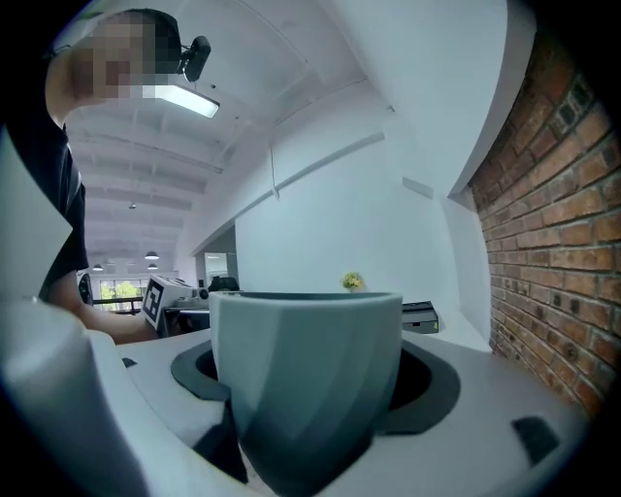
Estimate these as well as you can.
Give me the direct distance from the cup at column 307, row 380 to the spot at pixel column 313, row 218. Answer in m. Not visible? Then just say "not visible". That's roughly 1.32 m.
